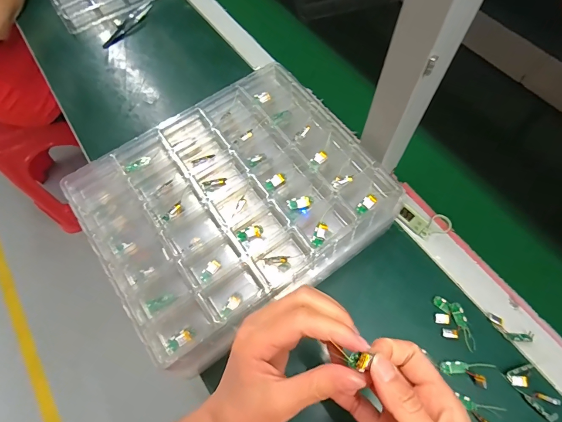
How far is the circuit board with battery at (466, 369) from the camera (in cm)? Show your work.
Edge pixels: (439, 363), (486, 380)
Actual size ≈ 5.3 cm
Size in pixels = √((486 − 439)² + (380 − 363)²) = 50 px
Focal length ≈ 330 px
Distance = focal length × actual size ÷ size in pixels = 330 × 5.3 ÷ 50 = 35.0 cm
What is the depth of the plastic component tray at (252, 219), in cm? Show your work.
Edge pixels: (126, 313), (382, 167)
Actual size ≈ 33.1 cm
Size in pixels = √((382 − 126)² + (313 − 167)²) = 295 px
Distance = focal length × actual size ÷ size in pixels = 330 × 33.1 ÷ 295 = 37.0 cm
